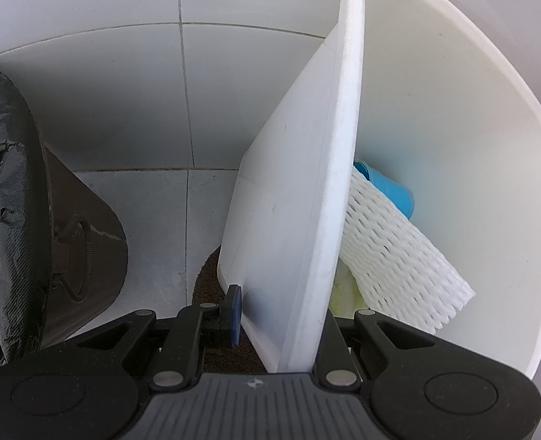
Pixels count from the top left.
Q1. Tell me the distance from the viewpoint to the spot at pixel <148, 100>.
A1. 20.8 cm.

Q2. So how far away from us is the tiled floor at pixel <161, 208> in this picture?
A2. 37.8 cm.

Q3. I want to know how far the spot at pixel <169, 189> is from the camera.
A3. 37.9 cm.

